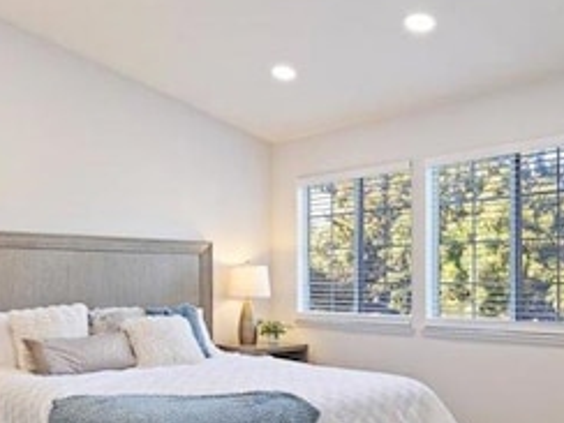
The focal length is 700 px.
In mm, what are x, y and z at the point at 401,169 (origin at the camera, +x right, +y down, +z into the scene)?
(830, -276, 4937)

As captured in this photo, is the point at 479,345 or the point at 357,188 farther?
the point at 357,188

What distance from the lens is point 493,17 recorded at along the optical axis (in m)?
3.66

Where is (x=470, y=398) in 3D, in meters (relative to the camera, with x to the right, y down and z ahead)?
(1.19, 1.19, 4.34)

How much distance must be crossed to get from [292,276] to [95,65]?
2180mm

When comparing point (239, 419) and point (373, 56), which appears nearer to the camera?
point (239, 419)

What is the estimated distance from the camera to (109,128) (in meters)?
4.92

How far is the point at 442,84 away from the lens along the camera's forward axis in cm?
446

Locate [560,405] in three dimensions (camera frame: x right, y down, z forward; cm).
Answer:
(159, 112, 392)

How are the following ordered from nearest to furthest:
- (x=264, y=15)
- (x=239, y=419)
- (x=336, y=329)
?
(x=239, y=419)
(x=264, y=15)
(x=336, y=329)

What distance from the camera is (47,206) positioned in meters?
4.55

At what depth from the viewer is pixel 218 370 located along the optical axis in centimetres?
390

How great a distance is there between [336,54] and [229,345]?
2343mm

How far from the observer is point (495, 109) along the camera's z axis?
174 inches

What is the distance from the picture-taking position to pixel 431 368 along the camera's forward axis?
180 inches

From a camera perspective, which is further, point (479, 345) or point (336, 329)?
point (336, 329)

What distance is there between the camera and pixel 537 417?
158 inches

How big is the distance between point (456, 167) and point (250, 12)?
5.56 feet

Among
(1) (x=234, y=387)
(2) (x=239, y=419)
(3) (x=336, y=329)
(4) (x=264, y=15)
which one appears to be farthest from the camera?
(3) (x=336, y=329)

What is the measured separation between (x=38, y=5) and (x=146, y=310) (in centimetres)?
204

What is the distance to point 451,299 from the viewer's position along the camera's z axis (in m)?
4.57

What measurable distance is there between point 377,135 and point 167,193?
1.60m

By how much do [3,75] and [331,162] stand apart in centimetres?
240
